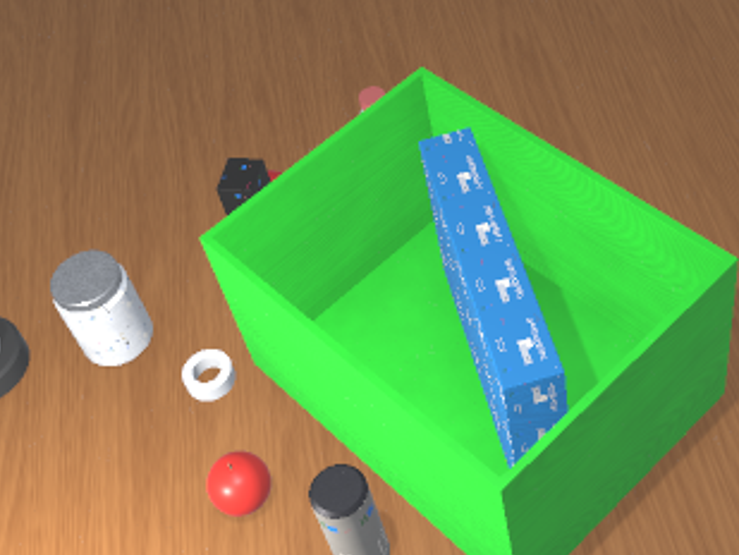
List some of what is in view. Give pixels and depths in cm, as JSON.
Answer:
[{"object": "can", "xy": [350, 520], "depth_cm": 105.8}, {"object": "box", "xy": [493, 295], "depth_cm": 105.9}, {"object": "jar", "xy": [101, 307], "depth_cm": 128.3}]

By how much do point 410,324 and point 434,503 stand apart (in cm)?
25.6

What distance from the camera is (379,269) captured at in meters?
1.38

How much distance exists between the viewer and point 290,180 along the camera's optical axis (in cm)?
119.3

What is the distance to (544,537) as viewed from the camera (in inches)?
41.79

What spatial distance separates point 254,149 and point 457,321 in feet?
1.28

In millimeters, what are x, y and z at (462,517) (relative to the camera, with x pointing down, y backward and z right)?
(214, -1076, 83)

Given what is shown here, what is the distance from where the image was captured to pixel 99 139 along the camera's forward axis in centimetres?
159.5

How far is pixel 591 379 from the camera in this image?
1240 mm

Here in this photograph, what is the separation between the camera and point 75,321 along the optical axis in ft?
4.23

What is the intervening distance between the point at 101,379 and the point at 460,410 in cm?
40.8

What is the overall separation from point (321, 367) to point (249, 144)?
19.93 inches

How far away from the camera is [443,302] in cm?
133.2

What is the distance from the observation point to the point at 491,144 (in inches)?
48.32

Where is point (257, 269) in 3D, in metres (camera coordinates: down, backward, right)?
(-0.009, -1.231, -0.115)
